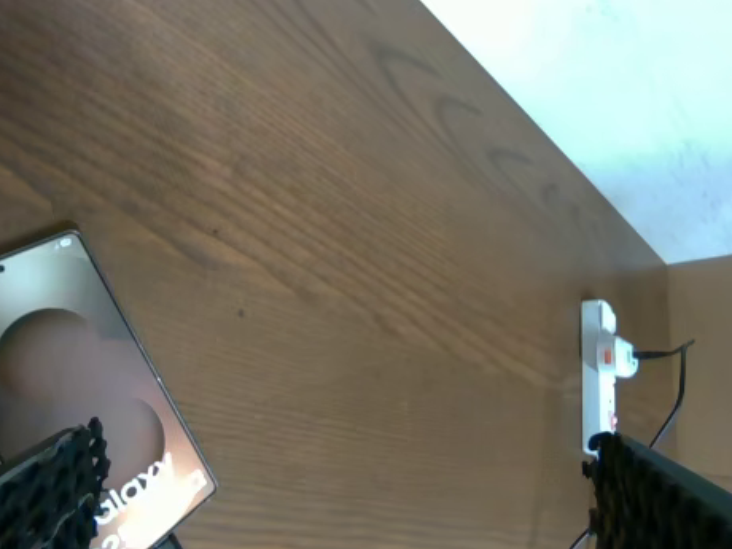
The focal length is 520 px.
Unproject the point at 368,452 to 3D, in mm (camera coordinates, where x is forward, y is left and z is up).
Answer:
(393, -2, -136)

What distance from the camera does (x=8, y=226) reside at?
24.1 cm

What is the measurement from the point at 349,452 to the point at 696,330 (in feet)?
2.947

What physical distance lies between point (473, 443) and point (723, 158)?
0.574 m

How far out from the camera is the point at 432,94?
1.723ft

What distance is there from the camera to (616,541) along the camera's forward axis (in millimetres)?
87

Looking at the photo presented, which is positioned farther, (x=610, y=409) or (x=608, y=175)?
(x=608, y=175)

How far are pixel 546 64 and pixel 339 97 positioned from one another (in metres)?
0.312

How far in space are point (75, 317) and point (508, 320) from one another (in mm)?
446

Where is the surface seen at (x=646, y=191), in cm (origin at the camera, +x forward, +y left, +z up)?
(84.2, -45.6, 13.5)

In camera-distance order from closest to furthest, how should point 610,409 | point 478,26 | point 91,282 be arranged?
point 91,282
point 478,26
point 610,409

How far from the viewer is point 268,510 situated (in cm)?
32.2

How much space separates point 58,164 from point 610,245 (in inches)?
32.23

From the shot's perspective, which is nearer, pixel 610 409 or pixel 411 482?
pixel 411 482

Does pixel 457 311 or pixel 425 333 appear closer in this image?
pixel 425 333

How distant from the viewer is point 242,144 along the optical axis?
0.347 m

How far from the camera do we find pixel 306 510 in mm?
344

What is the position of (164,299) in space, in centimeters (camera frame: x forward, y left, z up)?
(29.3, 11.5, -1.4)

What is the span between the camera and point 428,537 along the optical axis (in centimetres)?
43.0

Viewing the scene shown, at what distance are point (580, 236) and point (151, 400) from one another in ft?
2.195

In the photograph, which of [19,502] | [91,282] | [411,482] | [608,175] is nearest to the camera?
[19,502]

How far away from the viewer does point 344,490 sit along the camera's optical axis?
37.0 centimetres

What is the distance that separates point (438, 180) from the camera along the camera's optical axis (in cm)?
51.3
